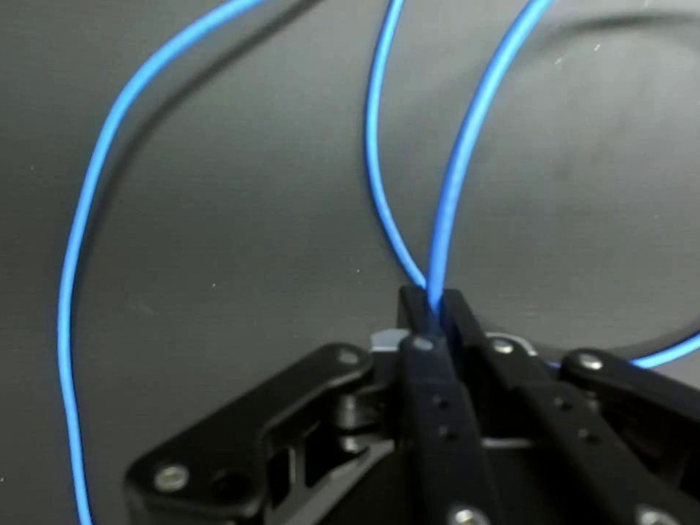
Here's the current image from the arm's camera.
1. What's the distance to the spot at pixel (510, 259) from the camera position?
28.3 centimeters
2. At what distance from the camera does the spot at pixel (10, 248) appear?
28.5 centimeters
3. Report the depth value at the spot at pixel (218, 226).
28.1 centimeters
4. Tell me if the spot at pixel (520, 279) is beyond 60 centimeters from the camera.
no
5. Please tell me the depth of the spot at pixel (341, 44) as seen from the camera.
26.1 centimeters
